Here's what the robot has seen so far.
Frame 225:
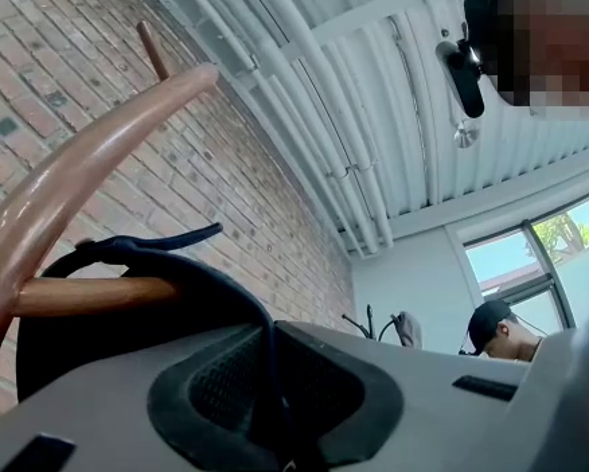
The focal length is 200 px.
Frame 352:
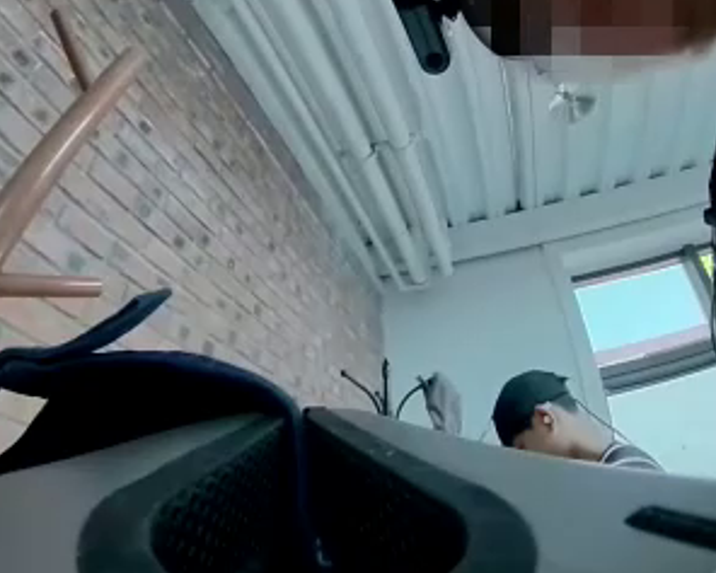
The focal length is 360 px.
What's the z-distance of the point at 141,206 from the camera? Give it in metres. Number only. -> 0.64
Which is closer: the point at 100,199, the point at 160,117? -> point at 100,199
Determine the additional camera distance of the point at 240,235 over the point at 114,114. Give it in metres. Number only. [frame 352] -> 0.41
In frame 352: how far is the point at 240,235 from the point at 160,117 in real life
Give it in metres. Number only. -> 0.39
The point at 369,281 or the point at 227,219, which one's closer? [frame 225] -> point at 227,219
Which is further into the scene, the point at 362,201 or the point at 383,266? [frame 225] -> point at 383,266
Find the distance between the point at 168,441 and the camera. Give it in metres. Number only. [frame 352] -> 0.08
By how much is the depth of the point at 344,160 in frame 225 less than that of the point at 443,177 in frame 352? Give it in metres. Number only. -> 0.84
